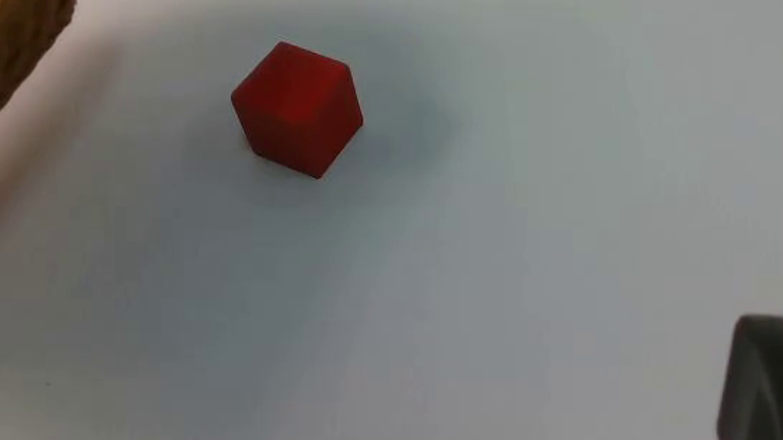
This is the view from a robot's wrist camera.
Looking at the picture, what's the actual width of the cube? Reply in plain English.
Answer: Roughly 68 millimeters.
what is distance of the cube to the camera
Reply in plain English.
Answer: 472 millimeters.
